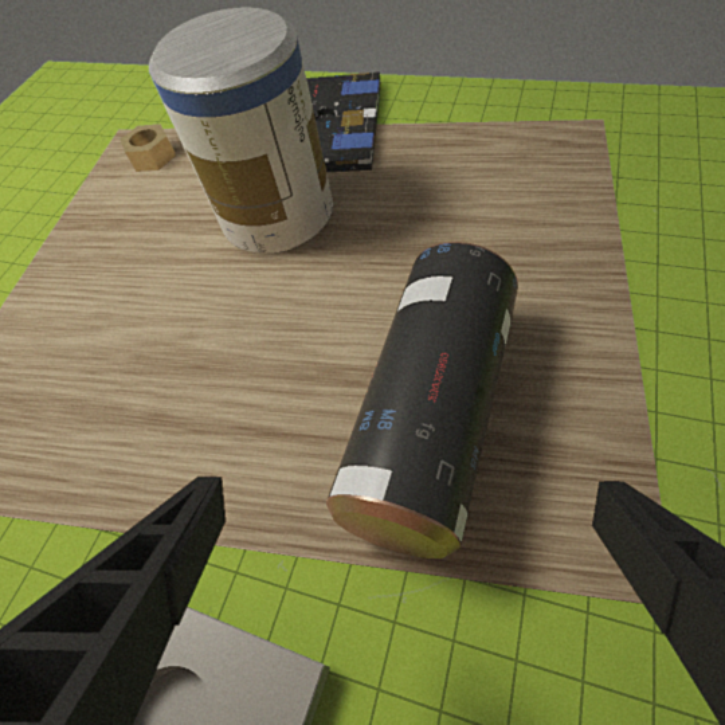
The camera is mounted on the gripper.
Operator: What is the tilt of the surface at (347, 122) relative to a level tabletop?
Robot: 0 degrees.
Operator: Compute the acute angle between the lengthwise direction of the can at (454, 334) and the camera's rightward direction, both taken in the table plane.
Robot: 72 degrees.
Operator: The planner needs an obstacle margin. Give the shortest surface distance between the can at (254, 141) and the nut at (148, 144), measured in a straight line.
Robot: 7.9 centimeters.
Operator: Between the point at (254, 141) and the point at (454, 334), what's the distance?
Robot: 14.2 centimeters.
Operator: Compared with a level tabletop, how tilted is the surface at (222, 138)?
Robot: 90 degrees.
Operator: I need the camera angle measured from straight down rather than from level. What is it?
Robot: 34 degrees.
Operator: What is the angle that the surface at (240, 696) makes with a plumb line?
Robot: 90 degrees.
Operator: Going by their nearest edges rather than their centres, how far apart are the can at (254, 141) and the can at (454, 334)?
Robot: 8.2 centimeters.
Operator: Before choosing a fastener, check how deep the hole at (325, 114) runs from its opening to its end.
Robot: 0.5 centimeters.
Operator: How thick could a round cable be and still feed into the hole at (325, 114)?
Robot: 1.8 centimeters.
